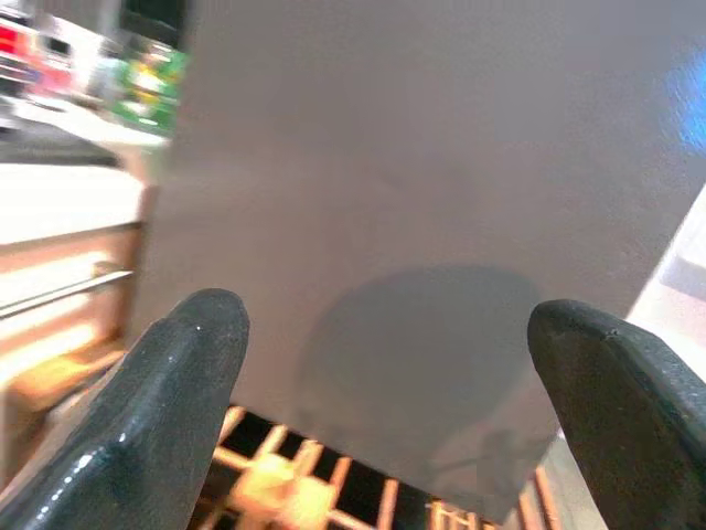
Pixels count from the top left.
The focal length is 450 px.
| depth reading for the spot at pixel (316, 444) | 0.421m |
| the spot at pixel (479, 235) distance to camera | 0.333m |
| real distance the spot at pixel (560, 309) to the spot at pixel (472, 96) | 0.253m |
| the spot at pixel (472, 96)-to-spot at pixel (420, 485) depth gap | 0.106m |
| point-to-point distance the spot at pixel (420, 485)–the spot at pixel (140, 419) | 0.408m |
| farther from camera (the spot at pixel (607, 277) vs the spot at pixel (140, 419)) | The spot at pixel (607, 277) |
